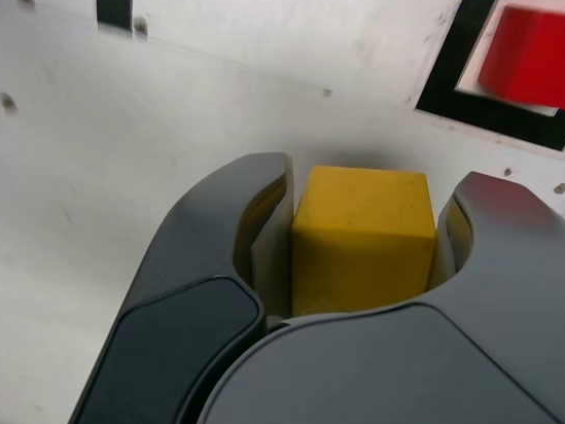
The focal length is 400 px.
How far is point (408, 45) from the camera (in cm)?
21.4
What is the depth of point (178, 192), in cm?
26.6
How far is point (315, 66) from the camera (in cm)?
22.2
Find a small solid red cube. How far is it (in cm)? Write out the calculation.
Location: (548, 58)
Edge pixels: (539, 104), (553, 13)
Apparent size = sqrt((553 - 539)**2 + (104 - 13)**2) = 92 px
Physical size ~ 3.9 cm
Distance = focal length * physical size / apparent size = 400 * 3.9 / 92 = 17.0 cm
